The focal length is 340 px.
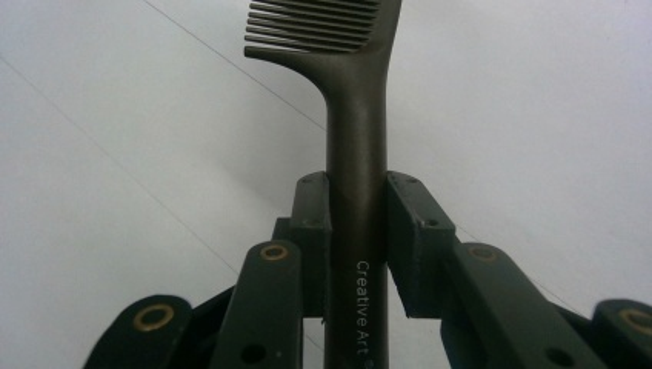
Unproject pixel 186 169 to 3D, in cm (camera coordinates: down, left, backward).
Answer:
(-0.8, 7.9, -19.0)

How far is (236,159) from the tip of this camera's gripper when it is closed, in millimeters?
102

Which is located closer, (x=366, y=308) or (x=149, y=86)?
(x=366, y=308)

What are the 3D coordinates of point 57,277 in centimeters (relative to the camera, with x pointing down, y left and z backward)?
(4.8, 13.7, -17.0)

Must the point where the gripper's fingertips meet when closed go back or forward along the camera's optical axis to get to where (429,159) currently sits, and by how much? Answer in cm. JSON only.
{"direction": "forward", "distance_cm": 8.0}

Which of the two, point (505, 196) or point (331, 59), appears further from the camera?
point (505, 196)

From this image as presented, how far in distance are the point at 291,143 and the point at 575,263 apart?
165 mm

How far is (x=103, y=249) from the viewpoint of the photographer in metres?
0.175

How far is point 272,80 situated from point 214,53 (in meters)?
0.045

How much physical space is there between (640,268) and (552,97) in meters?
0.105

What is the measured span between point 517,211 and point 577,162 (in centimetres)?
5.0

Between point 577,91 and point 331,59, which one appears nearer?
point 331,59

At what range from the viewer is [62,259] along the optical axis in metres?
0.173

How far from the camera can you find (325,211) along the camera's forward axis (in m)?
0.076

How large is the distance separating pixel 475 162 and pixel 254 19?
149 mm

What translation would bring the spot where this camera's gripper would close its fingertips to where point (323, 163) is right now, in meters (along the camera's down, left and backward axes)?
(-0.018, 0.010, -0.079)

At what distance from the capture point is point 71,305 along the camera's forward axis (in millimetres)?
166

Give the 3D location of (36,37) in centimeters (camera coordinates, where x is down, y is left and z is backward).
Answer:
(-9.8, 19.3, -22.2)

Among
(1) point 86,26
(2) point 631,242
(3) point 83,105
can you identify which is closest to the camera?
(2) point 631,242

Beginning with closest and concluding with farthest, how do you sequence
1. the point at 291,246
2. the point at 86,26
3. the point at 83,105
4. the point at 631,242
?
the point at 291,246
the point at 631,242
the point at 83,105
the point at 86,26

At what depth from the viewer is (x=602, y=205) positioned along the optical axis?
182mm

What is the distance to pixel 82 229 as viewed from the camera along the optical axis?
0.586ft

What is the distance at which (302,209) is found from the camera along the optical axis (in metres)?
0.078

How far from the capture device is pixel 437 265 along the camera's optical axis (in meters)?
0.072

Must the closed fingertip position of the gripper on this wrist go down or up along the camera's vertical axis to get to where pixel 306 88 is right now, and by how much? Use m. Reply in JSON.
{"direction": "up", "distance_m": 0.066}

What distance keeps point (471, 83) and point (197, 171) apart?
0.175 meters

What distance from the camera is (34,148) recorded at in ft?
0.638
